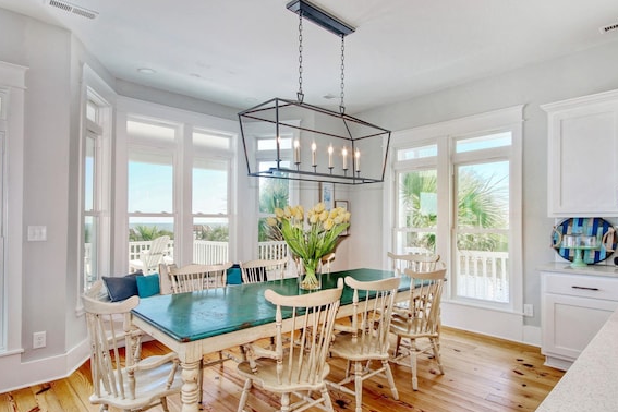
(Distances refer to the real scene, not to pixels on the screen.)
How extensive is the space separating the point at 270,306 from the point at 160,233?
2743 mm

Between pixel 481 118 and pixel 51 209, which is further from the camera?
pixel 481 118

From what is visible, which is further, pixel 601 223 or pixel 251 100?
pixel 251 100

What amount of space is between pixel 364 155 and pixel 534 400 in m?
3.66

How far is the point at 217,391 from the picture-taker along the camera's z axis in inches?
114

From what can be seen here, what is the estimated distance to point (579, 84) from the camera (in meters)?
3.59

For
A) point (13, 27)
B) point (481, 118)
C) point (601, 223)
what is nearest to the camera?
point (13, 27)

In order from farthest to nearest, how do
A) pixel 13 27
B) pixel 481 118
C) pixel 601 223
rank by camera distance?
pixel 481 118, pixel 601 223, pixel 13 27

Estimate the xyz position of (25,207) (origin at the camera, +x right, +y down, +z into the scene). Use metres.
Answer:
(-2.25, 0.01, 2.97)

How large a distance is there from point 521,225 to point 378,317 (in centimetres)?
214

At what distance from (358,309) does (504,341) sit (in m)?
2.36

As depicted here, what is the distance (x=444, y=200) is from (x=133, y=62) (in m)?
3.80

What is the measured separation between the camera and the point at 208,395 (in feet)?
9.34

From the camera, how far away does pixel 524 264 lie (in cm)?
395

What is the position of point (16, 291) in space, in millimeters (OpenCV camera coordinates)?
(-2275, 665, 2922)

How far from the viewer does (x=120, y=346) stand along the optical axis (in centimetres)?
358

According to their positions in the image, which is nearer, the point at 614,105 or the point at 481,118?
the point at 614,105

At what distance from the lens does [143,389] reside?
1.91 m

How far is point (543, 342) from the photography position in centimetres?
333

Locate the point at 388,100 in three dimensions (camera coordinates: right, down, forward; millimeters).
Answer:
(1086, -1439, 5068)

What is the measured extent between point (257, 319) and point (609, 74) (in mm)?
3803

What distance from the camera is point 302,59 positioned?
3.71 m

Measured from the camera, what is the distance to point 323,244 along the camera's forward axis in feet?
9.49
